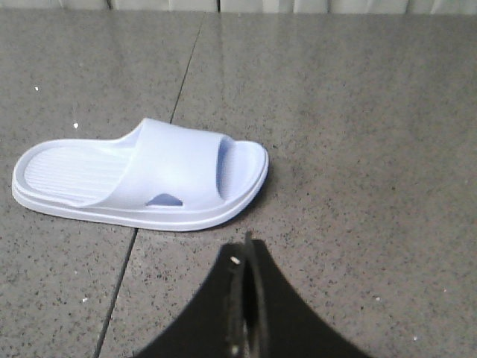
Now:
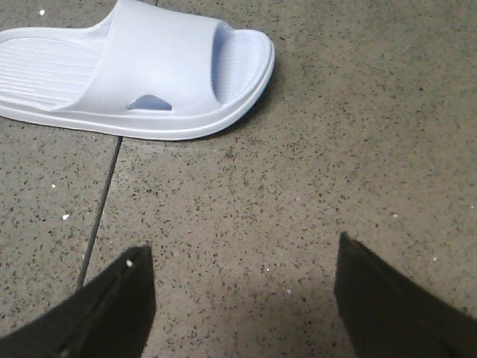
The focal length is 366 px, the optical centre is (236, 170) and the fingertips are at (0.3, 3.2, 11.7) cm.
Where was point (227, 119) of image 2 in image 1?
[229, 213]
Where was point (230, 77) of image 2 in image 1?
[232, 178]
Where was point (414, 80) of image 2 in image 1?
[387, 180]
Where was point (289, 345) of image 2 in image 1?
out of view
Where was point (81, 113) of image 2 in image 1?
[105, 209]
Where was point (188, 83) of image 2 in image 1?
[197, 183]
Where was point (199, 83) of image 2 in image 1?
[206, 182]
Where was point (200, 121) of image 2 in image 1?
[206, 215]
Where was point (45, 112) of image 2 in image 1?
[74, 208]
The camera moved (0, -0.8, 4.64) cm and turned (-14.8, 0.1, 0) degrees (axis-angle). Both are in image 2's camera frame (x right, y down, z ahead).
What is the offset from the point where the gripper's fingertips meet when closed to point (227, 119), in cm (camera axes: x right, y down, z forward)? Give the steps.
In image 1: (229, 213)
Lens distortion: small
With the camera's turn undone = (229, 213) rotated by (14.8, -0.1, 0) degrees = (228, 118)
Parallax in x = 228 - 227 = 1 px, too small to triangulate
Estimated depth ≈ 26.8 cm
Right of the camera = (x - centre x) · depth / focal length = (227 - 236) · 26.8 / 366 = -0.7 cm
Down from the camera = (y - centre y) · depth / focal length = (119 - 170) · 26.8 / 366 = -3.7 cm
From the fingertips = (right, down, depth) - fingertips = (-0.7, -3.7, 26.8) - (0.3, 3.2, 11.7) = (-1.0, -6.9, 15.1) cm
Between the fingers? no
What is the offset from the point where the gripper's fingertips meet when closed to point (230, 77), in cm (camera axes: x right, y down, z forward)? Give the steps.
In image 1: (232, 178)
Lens distortion: small
With the camera's turn undone = (232, 178) rotated by (14.8, -0.1, 0) degrees = (231, 82)
Parallax in y = 82 - 77 = 5 px, too small to triangulate
Estimated depth ≈ 28.4 cm
Right of the camera = (x - centre x) · depth / focal length = (230 - 236) · 28.4 / 366 = -0.5 cm
Down from the camera = (y - centre y) · depth / focal length = (77 - 170) · 28.4 / 366 = -7.2 cm
From the fingertips = (right, down, depth) - fingertips = (-0.5, -7.2, 28.4) - (0.3, 3.2, 11.7) = (-0.8, -10.4, 16.7) cm
Between the fingers? no
